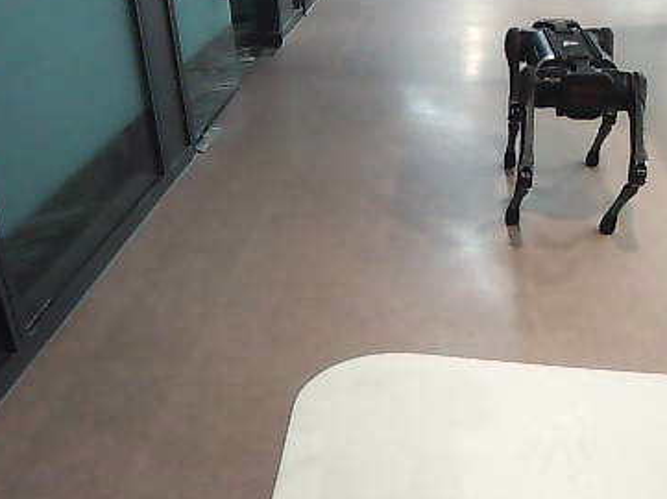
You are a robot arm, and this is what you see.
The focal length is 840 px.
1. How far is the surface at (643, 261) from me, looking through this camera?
Judging by eye, the surface at (643, 261) is 6.2 feet from the camera.
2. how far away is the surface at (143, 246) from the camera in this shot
From the viewpoint of this photo, the surface at (143, 246) is 6.6 feet away.
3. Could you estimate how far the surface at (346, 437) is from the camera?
In this image, the depth of the surface at (346, 437) is roughly 1.2 feet.
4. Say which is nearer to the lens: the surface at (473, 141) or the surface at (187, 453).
Comparing the surface at (473, 141) with the surface at (187, 453), the nearer to the camera is the surface at (187, 453).
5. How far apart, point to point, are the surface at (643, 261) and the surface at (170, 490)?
From the surface at (643, 261) to the surface at (170, 490) it is 3.9 feet.
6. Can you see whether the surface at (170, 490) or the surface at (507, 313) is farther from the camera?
Seen from the camera, of the surface at (170, 490) and the surface at (507, 313) the further one is the surface at (507, 313).
